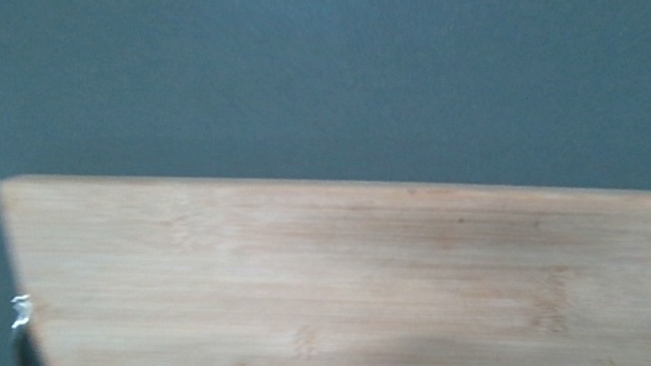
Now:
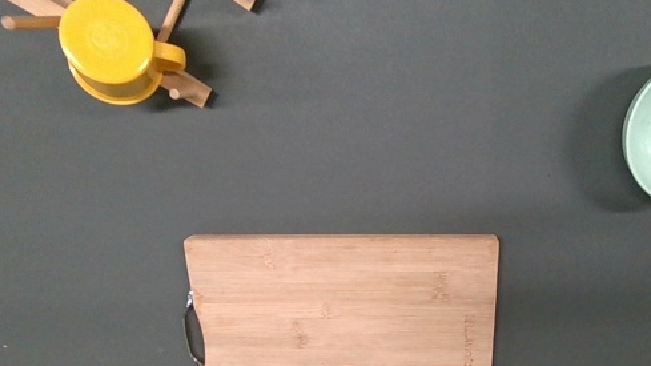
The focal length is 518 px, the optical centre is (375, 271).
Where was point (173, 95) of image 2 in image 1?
out of view
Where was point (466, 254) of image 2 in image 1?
[615, 232]
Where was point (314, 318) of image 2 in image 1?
[280, 358]
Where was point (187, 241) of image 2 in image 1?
[6, 185]
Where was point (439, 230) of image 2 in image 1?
[556, 179]
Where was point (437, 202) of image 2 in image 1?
[557, 115]
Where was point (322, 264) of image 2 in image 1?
[300, 243]
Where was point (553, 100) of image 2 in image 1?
out of view
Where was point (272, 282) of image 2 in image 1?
[191, 280]
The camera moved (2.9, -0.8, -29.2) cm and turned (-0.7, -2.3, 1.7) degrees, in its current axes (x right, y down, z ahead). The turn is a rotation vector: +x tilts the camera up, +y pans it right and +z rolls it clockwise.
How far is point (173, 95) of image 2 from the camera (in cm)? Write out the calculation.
Match in image 1: out of view, so can't triangulate
Depth by eye ≈ 46.1 cm
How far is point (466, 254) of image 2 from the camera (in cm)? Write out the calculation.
Match in image 1: (615, 232)
Lens distortion: small
Corrected for the turn = (615, 232) rotated by (0.7, 2.3, -1.7) degrees = (640, 217)
Parallax in x = 640 - 466 = 174 px
Pixels from centre = 640 - 375 = 265 px
Depth = (focal length × move right - pixels from centre × move ahead) / parallax = (518 × 2.9 - 265 × (-29.2)) / 174 = (1502.2 - (-7738)) / 174 = 9240.2 / 174 = 53.1 cm
